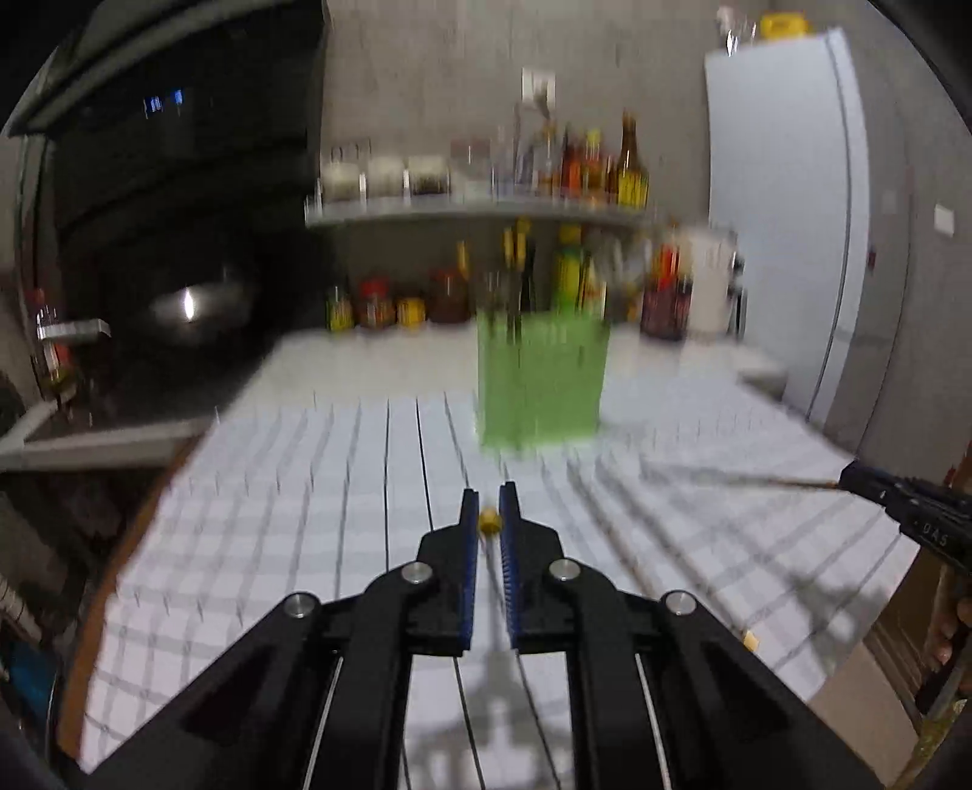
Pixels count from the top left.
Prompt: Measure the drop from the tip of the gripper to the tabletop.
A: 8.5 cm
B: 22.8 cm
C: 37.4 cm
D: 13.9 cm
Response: D

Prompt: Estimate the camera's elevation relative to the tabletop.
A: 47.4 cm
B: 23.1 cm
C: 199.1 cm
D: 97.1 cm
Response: B

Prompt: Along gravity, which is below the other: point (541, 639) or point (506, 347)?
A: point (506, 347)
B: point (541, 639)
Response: A

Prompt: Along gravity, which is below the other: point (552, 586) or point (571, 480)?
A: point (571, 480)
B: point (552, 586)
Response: A

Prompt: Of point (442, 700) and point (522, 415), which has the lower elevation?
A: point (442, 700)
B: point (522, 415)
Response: A

